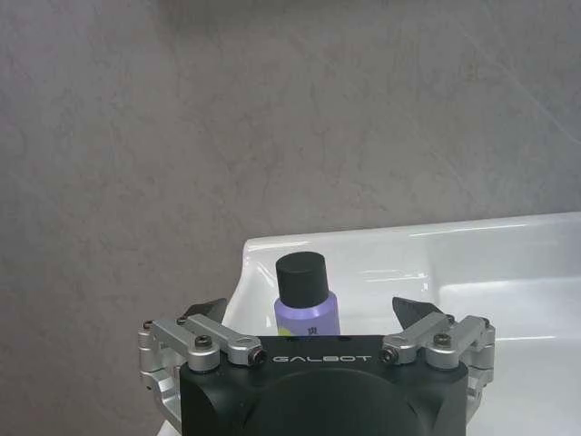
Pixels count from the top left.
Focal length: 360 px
How much farther off is pixel column 557, row 299 than the black cap seen at column 301, row 277?
a. 134 mm b. 268 mm c. 67 mm d. 33 mm
a
Tell me the distance between the camera and pixel column 454, row 62.
a. 622 mm b. 362 mm c. 211 mm
b
what depth is the lilac bottle seen at column 309, row 313 at
a. 116 mm b. 232 mm c. 462 mm
b
Pixel column 403, row 151 is how far from the camera?
a. 397 mm b. 2361 mm c. 1303 mm d. 719 mm
a
Camera distance of pixel column 202, row 216?
a. 889 mm b. 453 mm
b
